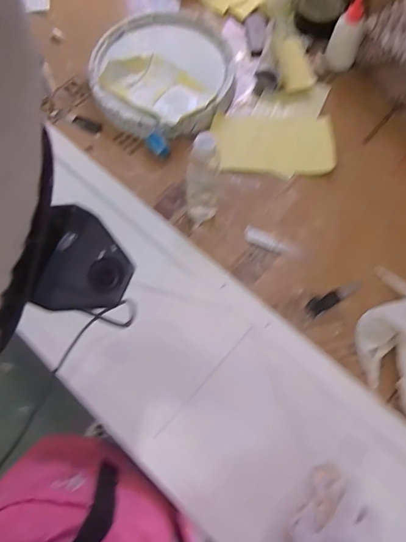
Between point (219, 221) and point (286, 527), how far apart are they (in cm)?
47.2

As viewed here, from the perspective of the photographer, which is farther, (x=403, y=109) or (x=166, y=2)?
(x=166, y=2)

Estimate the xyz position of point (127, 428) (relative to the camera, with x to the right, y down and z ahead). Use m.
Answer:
(-0.120, 0.249, 0.646)

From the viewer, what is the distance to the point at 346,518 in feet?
1.619

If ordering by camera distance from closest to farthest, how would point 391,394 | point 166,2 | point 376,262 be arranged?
point 391,394 → point 376,262 → point 166,2

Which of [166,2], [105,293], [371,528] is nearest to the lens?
[105,293]

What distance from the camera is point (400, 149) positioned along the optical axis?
2.491 feet

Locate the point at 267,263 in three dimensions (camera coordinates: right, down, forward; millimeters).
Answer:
(110, -13, 696)

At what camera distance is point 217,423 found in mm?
594

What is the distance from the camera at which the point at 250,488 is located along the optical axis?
1.844 ft

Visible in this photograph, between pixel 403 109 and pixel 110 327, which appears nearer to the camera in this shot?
pixel 110 327

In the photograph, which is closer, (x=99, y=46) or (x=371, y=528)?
(x=371, y=528)

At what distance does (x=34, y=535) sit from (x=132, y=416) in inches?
10.31

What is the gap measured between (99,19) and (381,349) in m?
1.020

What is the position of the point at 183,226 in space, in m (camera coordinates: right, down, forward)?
(-0.035, -0.078, 0.721)

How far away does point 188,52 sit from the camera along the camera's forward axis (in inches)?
31.33

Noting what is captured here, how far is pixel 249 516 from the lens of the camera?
1.797ft

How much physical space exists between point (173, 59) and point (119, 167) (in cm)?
24.5

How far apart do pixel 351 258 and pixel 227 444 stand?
358mm

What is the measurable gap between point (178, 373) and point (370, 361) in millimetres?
303

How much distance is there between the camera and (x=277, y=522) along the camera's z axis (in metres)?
0.539

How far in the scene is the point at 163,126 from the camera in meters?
0.758

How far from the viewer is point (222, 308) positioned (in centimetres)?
67.2
